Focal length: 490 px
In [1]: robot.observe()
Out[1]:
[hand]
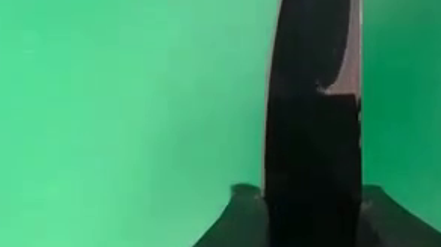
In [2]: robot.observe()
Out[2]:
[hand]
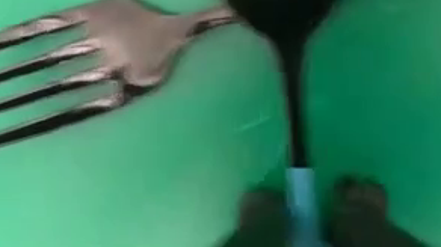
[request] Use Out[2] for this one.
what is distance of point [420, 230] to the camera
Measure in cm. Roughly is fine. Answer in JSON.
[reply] {"value_cm": 9}
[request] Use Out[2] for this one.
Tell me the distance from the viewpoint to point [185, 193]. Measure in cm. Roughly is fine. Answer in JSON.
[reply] {"value_cm": 10}
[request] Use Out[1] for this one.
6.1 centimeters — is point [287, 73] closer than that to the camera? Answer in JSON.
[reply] {"value": false}
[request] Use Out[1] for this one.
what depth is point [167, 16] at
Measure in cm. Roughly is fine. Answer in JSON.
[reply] {"value_cm": 14}
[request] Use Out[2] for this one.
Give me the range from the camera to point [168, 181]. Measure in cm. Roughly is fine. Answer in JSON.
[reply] {"value_cm": 10}
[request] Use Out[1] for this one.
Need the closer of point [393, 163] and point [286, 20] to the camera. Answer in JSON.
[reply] {"value": "point [286, 20]"}
